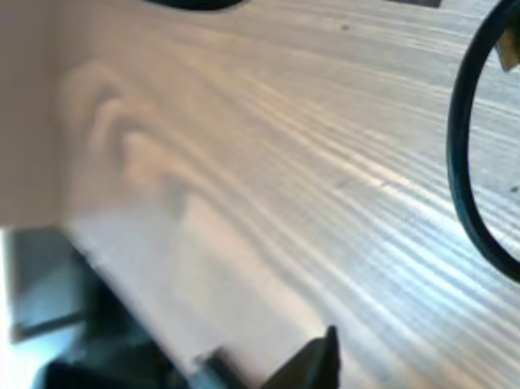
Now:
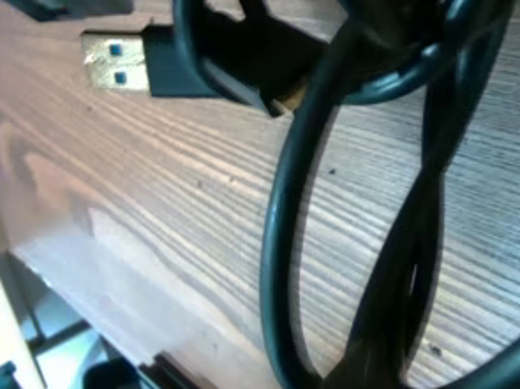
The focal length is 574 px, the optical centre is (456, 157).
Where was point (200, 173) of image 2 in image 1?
[346, 174]
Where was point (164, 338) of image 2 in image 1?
[228, 334]
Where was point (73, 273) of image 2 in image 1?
[134, 256]
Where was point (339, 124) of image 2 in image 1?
out of view
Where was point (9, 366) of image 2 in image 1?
out of view
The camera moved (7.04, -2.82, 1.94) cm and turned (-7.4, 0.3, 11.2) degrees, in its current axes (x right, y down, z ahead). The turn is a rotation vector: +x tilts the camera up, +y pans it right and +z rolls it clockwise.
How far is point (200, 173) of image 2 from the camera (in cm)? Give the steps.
Match in image 1: (346, 174)
Lens distortion: small
With the camera's turn undone = (346, 174) rotated by (7.4, -0.3, -11.2) degrees = (341, 122)
Shift in x = 341 - 200 = 141 px
Pixels from centre = 341 - 456 = -115 px
Depth = (focal length · move right - pixels from centre · move ahead) / shift = (574 · 7.04 - (-115) · 1.94) / 141 = (4040.96 - (-223.1)) / 141 = 4264.06 / 141 = 30.2 cm
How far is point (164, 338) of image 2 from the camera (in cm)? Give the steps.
Match in image 1: (228, 334)
Lens distortion: small
With the camera's turn undone = (228, 334) rotated by (7.4, -0.3, -11.2) degrees = (263, 295)
Shift in x = 263 - 164 = 99 px
Pixels from centre = 263 - 456 = -193 px
Depth = (focal length · move right - pixels from centre · move ahead) / shift = (574 · 7.04 - (-193) · 1.94) / 99 = (4040.96 - (-374.42)) / 99 = 4415.38 / 99 = 44.6 cm
